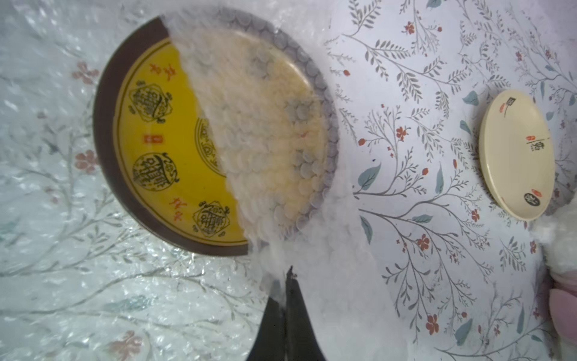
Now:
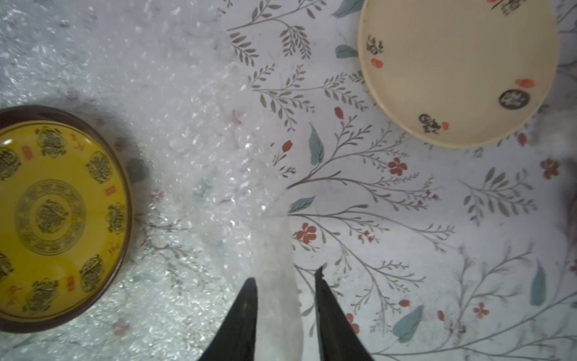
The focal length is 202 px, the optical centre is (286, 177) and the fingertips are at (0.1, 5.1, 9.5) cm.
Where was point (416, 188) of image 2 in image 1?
[481, 234]
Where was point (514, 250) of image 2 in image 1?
[514, 293]
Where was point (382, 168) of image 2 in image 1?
[468, 212]
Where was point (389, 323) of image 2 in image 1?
[454, 328]
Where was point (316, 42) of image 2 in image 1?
[452, 110]
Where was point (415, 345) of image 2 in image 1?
[464, 349]
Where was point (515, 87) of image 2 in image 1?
[531, 193]
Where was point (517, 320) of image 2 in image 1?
[510, 341]
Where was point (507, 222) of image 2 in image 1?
[514, 273]
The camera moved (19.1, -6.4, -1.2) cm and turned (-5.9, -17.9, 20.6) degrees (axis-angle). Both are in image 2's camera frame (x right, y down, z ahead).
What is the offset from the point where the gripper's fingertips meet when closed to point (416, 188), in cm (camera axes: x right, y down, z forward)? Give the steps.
Same point in image 1: (481, 234)
Lens distortion: small
With the camera's turn undone = (481, 234) rotated by (5.9, 17.9, -20.6) degrees = (671, 112)
Parallax in x = 671 − 416 = 255 px
Pixels from centre = 671 − 286 = 385 px
Depth = (focal length × move right − pixels from centre × move ahead) ÷ parallax = (202 × 19.1 − 385 × (-1.2)) ÷ 255 = (3858.2 − (-462)) ÷ 255 = 4320.2 ÷ 255 = 16.9 cm
Right of the camera = (x − centre x) × depth ÷ focal length = (416 − 286) × 16.9 ÷ 202 = 10.9 cm
Down from the camera = (y − centre y) × depth ÷ focal length = (188 − 177) × 16.9 ÷ 202 = 0.9 cm
From the fingertips = (right, down, depth) − fingertips = (10.9, 0.9, 16.9) − (0.1, 5.1, 9.5) = (10.8, -4.2, 7.4) cm
Would the fingertips close on that exact spot? no
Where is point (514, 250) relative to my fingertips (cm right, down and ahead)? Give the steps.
Same point in image 1: (514, 293)
Lens distortion: small
With the camera's turn undone = (514, 293) rotated by (5.9, 17.9, -20.6) degrees = (778, 180)
Parallax in x = 778 − 514 = 264 px
Pixels from centre = 778 − 286 = 492 px
Depth = (focal length × move right − pixels from centre × move ahead) ÷ parallax = (202 × 19.1 − 492 × (-1.2)) ÷ 264 = (3858.2 − (-590.4)) ÷ 264 = 4448.6 ÷ 264 = 16.9 cm
Right of the camera ≈ 19.2 cm
Down from the camera ≈ 5.8 cm
From the fingertips = (right, down, depth) − fingertips = (19.2, 5.8, 16.9) − (0.1, 5.1, 9.5) = (19.1, 0.7, 7.4) cm
Would the fingertips close on that exact spot? no
